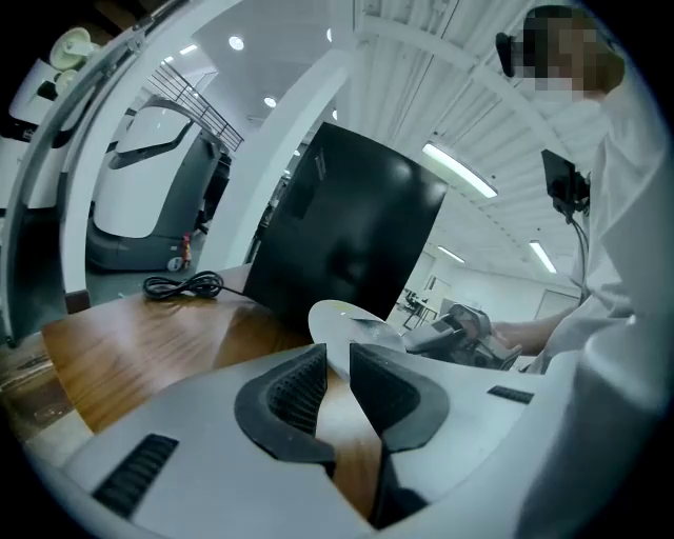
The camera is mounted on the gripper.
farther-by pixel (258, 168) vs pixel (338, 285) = 69.2cm
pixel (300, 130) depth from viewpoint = 119.5cm
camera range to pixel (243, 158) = 103.5cm
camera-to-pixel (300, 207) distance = 34.0cm
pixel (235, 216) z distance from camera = 105.2cm
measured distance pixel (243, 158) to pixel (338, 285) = 140.1cm
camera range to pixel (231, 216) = 104.6cm
